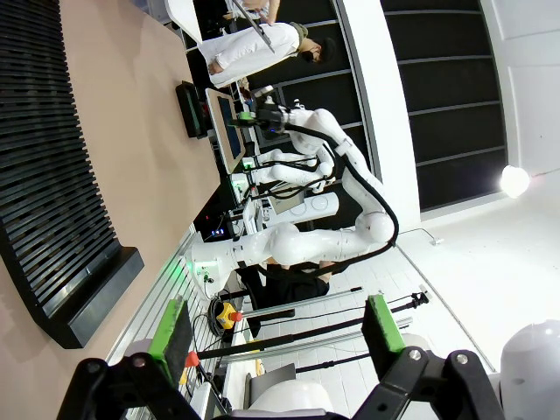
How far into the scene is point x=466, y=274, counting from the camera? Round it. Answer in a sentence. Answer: The camera is separated from point x=466, y=274 by 143 in.
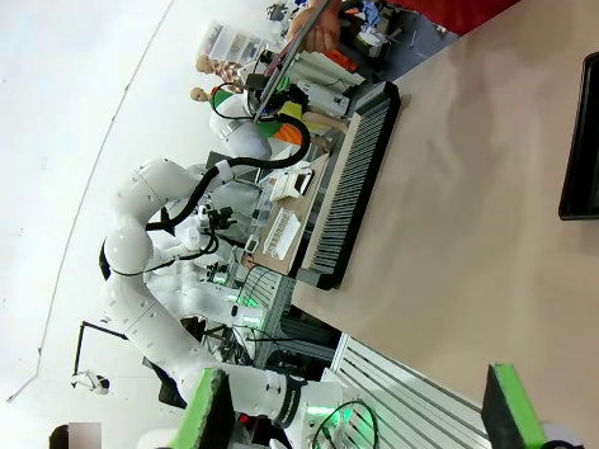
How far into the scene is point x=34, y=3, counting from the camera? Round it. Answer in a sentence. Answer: The camera is separated from point x=34, y=3 by 175 in.
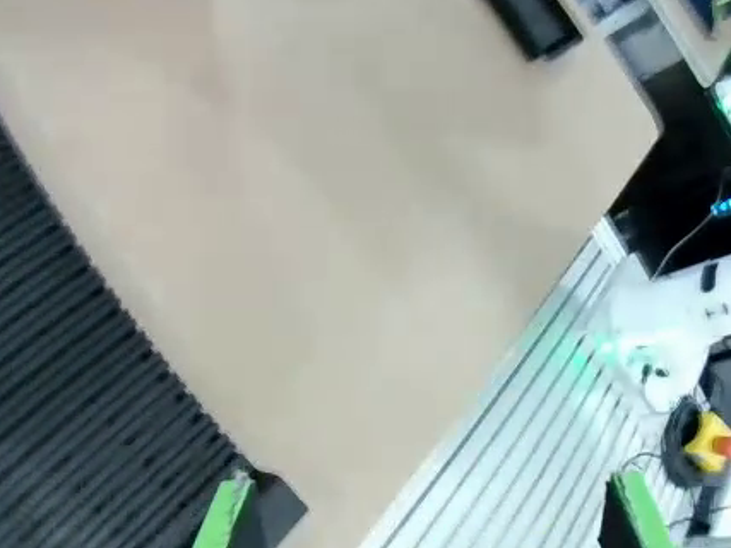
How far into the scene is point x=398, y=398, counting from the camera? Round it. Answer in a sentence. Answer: The camera is separated from point x=398, y=398 by 18 in.
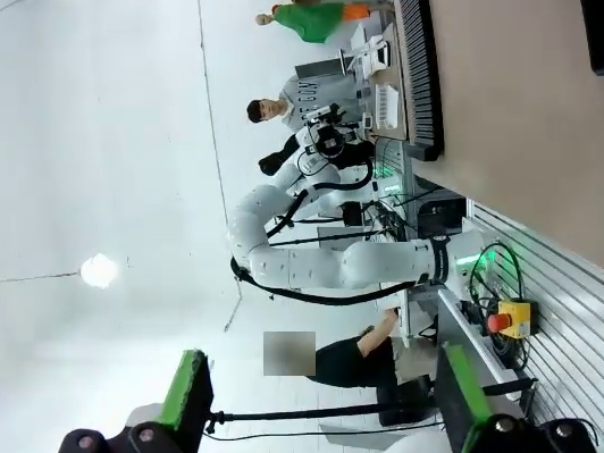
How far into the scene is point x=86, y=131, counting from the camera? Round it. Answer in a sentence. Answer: The camera is separated from point x=86, y=131 by 199 in.
